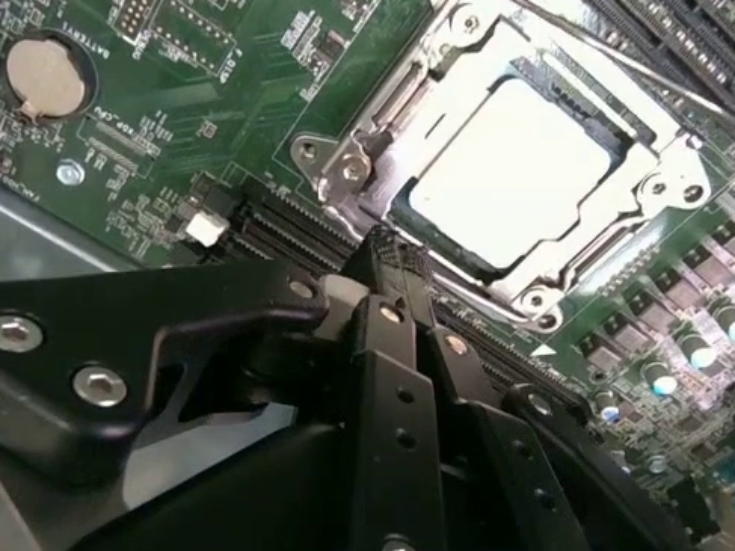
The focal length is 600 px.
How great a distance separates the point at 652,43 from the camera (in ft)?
0.50

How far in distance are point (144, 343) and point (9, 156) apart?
0.12m

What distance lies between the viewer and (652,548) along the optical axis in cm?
9.0

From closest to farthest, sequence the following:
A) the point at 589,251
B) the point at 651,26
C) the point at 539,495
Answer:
the point at 539,495 < the point at 651,26 < the point at 589,251

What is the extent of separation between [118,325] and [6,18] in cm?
11.7

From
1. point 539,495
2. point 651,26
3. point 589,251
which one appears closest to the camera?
point 539,495

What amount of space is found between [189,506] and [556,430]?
2.81 inches

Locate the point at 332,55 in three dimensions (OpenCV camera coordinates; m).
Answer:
(-0.009, -0.056, 0.155)

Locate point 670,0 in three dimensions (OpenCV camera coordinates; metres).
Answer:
(0.072, -0.065, 0.147)

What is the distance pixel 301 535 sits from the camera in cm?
6.7

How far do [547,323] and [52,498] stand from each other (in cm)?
16.3

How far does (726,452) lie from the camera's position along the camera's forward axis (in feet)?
0.74

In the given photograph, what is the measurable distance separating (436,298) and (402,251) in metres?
0.04

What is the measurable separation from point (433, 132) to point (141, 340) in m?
0.10

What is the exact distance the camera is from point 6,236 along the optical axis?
0.16 meters

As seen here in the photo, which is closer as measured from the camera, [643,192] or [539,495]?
[539,495]

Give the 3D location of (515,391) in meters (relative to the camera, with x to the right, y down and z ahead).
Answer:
(0.029, 0.023, 0.119)

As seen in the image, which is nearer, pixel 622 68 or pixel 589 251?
pixel 622 68

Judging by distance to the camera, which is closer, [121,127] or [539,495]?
[539,495]

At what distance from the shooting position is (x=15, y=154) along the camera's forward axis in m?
0.17

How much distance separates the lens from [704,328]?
0.644 feet

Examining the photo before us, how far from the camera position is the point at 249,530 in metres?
0.07

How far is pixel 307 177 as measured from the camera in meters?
0.17
